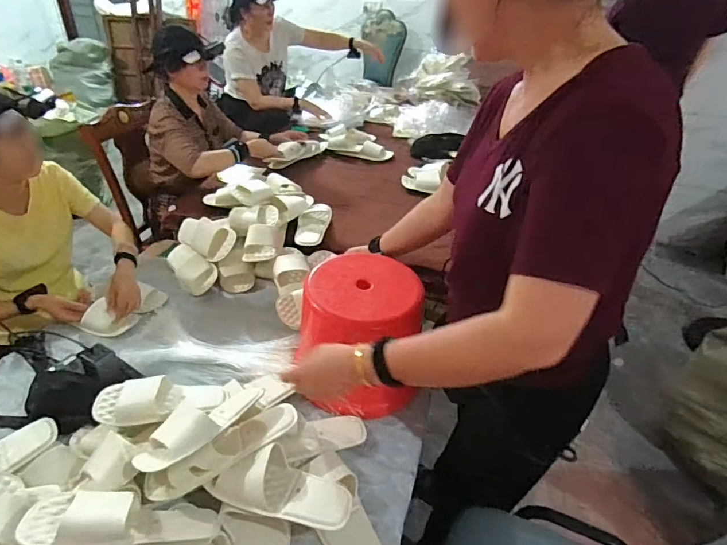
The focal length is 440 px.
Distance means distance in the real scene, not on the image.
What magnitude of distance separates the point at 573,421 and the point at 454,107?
1366mm

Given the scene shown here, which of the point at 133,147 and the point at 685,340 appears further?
the point at 685,340

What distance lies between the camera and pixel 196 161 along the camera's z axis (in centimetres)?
145.6

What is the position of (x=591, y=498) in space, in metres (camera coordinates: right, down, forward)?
(0.699, 0.699, 1.449)

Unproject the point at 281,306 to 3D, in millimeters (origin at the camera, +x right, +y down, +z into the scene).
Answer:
(-208, 85, 1094)

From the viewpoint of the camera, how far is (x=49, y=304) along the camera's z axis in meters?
1.05

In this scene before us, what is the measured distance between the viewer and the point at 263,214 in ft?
4.09

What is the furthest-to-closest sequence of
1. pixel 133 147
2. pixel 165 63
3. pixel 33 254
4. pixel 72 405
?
pixel 133 147, pixel 165 63, pixel 33 254, pixel 72 405

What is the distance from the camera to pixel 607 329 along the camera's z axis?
71.5 centimetres

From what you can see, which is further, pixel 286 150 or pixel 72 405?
pixel 286 150

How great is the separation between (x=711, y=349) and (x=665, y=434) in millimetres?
346

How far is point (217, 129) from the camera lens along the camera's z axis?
5.597ft

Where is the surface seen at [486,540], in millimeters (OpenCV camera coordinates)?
(239, 527, 902)

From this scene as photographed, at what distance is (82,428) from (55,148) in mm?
2026

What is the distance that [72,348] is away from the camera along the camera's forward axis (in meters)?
0.95

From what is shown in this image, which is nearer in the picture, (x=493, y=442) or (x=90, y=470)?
(x=90, y=470)

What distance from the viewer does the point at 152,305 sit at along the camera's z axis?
43.27 inches

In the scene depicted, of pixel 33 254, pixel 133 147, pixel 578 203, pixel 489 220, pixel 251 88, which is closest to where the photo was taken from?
pixel 578 203

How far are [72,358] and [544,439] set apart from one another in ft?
3.16

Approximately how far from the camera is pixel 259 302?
119.7cm

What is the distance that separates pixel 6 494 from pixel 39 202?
73.5 centimetres

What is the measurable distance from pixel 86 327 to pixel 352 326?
686 millimetres

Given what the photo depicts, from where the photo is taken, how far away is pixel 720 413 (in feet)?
4.74
